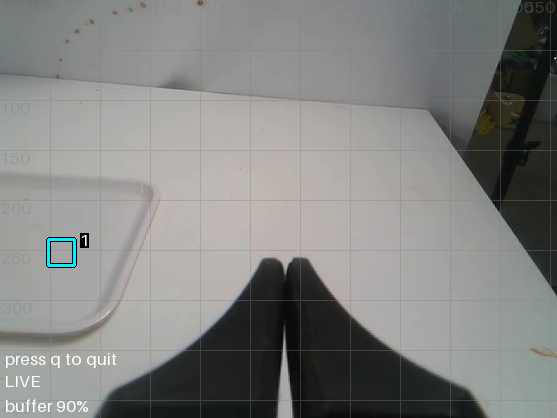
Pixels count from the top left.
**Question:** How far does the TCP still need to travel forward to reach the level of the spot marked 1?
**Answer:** about 9.1 inches

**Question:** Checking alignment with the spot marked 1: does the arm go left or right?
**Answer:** left

